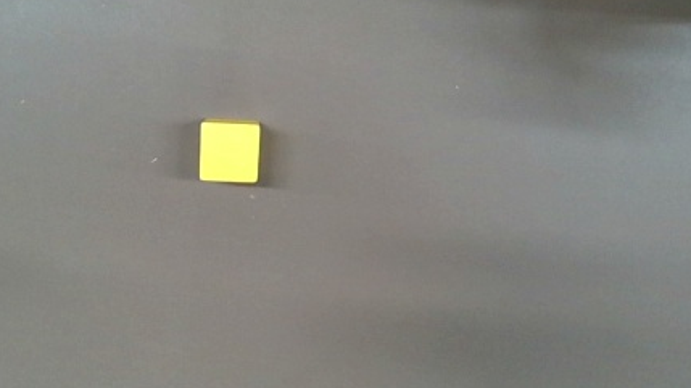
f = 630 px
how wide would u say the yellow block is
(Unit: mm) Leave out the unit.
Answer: 49
